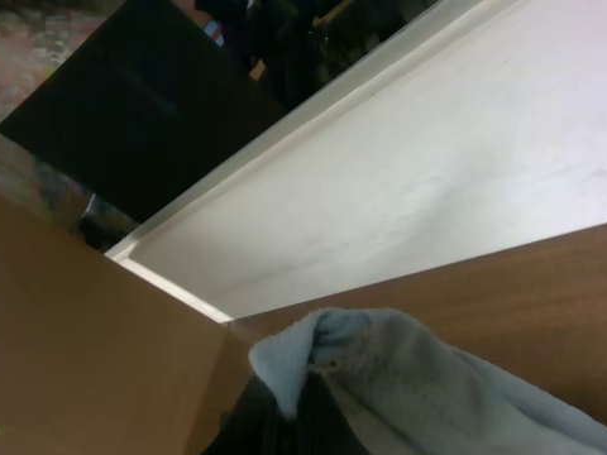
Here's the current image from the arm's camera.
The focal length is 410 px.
Operator: Estimate the true distance between the spot at (19, 133) and the spot at (230, 287).
[A] 188 millimeters
[B] 626 millimeters
[C] 103 millimeters
[D] 344 millimeters
Robot: B
Operator: Estimate depth: the spot at (601, 76).
[A] 202 millimeters
[B] 92 millimeters
[C] 443 millimeters
[D] 970 millimeters
Robot: C
Operator: Where along the depth axis is the spot at (167, 351), counting from the camera?
[A] 1056 millimeters
[B] 275 millimeters
[C] 2067 millimeters
[D] 539 millimeters
Robot: A
